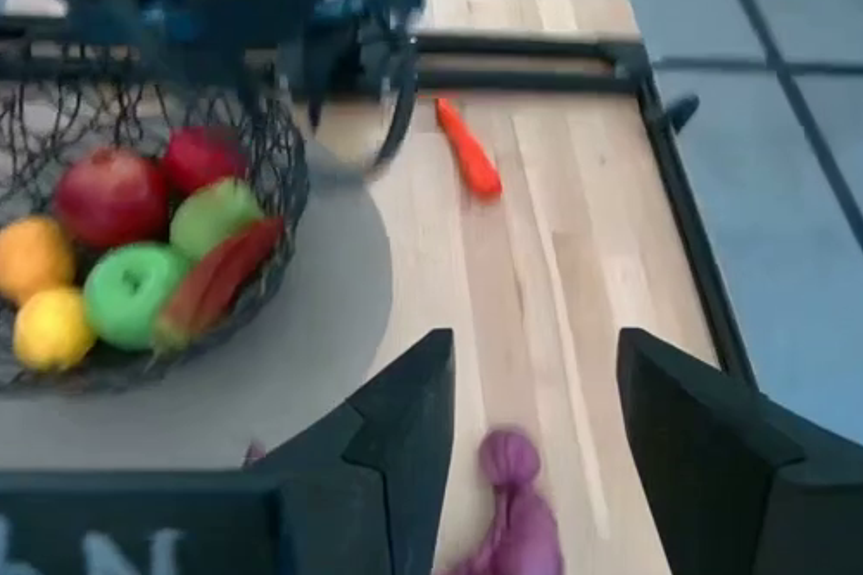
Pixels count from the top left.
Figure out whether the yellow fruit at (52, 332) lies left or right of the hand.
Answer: Left
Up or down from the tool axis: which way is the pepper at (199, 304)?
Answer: Down
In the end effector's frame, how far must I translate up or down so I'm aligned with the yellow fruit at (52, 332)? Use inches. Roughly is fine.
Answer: 5 in down
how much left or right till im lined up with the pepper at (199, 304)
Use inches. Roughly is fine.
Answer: 8 in left
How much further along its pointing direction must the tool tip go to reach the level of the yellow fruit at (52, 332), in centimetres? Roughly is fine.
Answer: Around 26 cm
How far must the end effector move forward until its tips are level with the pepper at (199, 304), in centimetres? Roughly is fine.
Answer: Around 26 cm
